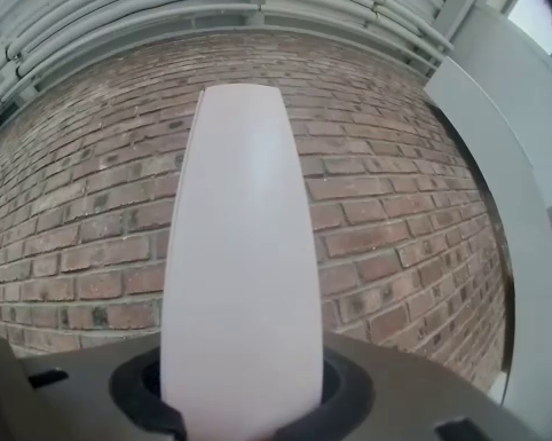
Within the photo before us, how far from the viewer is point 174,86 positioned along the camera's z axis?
0.423 metres

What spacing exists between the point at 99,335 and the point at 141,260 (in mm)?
168

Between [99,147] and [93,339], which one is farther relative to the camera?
[99,147]

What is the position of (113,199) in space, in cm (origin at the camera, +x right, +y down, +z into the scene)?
(-32.6, -5.3, 26.1)

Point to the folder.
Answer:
(243,294)

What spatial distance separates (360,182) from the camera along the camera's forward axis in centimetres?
39.7

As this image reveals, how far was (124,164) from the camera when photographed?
0.965 feet

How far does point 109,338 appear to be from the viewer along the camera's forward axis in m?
0.169

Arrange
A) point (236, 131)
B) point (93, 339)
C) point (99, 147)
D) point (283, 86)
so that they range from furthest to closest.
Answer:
point (283, 86) > point (99, 147) > point (93, 339) > point (236, 131)

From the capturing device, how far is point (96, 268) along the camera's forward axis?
20.6 centimetres

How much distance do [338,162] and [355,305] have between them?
31.0 centimetres

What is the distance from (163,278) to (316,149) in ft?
1.383

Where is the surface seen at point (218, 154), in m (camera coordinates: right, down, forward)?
(-0.023, -0.028, 0.068)

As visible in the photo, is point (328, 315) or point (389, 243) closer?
point (328, 315)

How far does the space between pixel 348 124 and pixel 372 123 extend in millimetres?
116

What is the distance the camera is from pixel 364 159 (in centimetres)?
43.3

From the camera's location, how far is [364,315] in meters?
0.287

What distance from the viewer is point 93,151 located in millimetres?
289
